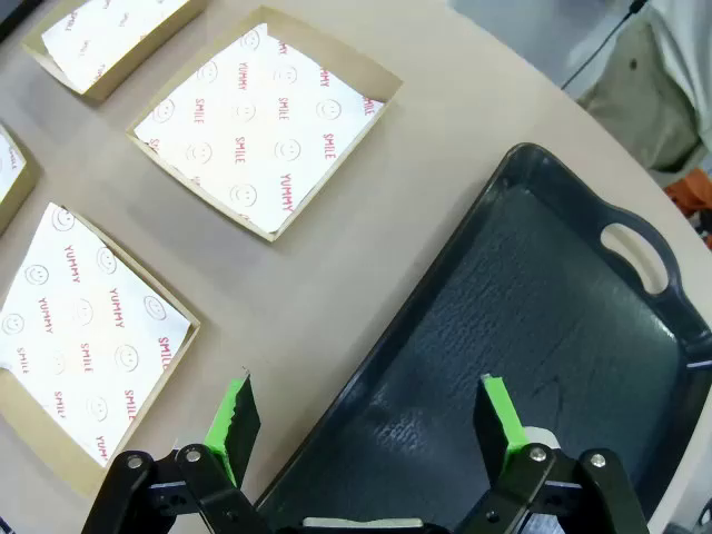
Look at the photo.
I want to know how far the point at x=42, y=259 is from the camera. Answer: It's roughly 20.2cm from the lens.
i need the depth for the dark tray at x=534, y=323 Answer: 26.3cm.
The point at x=226, y=186 — depth? Answer: About 24.9cm from the camera.
Does the point at x=424, y=19 or the point at x=124, y=359 sit farther from the camera? Answer: the point at x=424, y=19
please estimate depth for the point at x=338, y=104 Answer: About 26.8cm from the camera.
depth of the point at x=452, y=432 Answer: It's roughly 24.2cm from the lens.
Let me check the distance from the point at x=424, y=19 to the point at x=69, y=237. Answer: It comes to 31.7cm.
How far away from the viewer does the point at x=69, y=237 sit? Answer: Estimated at 20.7cm.
